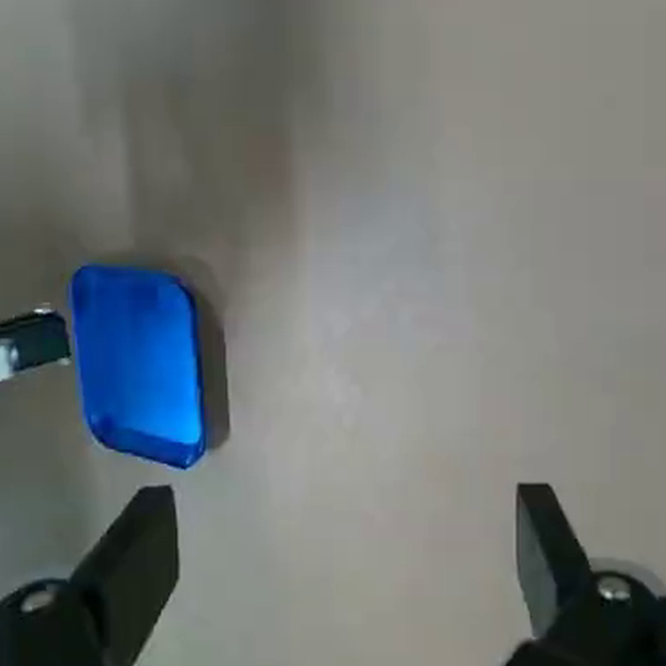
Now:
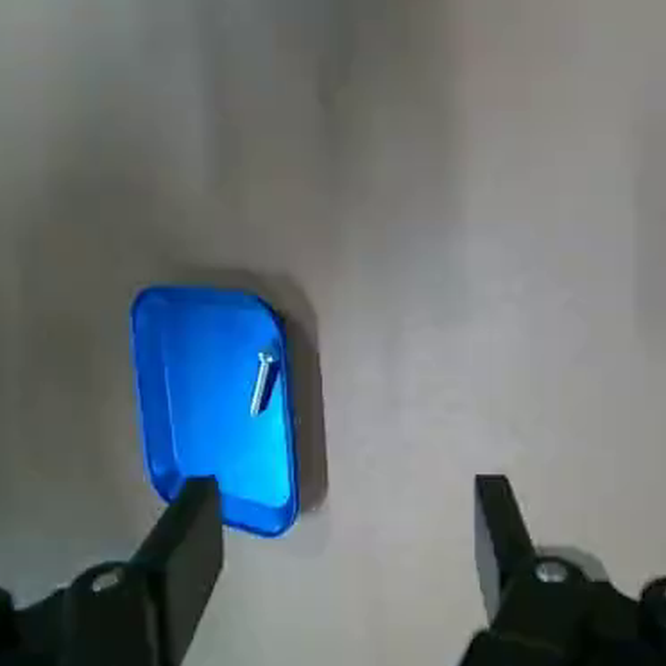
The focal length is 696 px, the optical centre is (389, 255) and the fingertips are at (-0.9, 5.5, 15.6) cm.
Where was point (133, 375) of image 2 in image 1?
[72, 338]
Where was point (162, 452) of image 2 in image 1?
[97, 403]
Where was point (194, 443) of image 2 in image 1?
[124, 395]
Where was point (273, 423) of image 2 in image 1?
[186, 380]
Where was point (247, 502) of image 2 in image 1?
[162, 439]
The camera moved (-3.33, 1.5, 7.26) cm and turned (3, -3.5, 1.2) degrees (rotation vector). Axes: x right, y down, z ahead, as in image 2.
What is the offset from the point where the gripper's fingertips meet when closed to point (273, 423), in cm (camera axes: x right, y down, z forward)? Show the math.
Match in image 1: (186, 380)
Lens distortion: small
Without the rotation = (186, 380) rotated by (-3, 3.5, -1.2) degrees = (232, 420)
Parallax in x = 232 − 273 = -41 px
Pixels from centre = 232 − 389 = -157 px
Depth = (focal length × move right − pixels from centre × move ahead) / parallax = (696 × (-3.33) − (-157) × 7.26) / (-41) = (-2317.68 − (-1139.82)) / (-41) = -1177.86 / (-41) = 28.7 cm
Right of the camera = (x − centre x) × depth / focal length = (273 − 389) × 28.7 / 696 = -4.8 cm
Down from the camera = (y − centre y) × depth / focal length = (423 − 255) × 28.7 / 696 = 6.9 cm
Offset = (right, down, depth) − fingertips = (-4.8, 6.9, 28.7) − (-0.9, 5.5, 15.6) = (-3.9, 1.4, 13.1) cm
Between the fingers? no
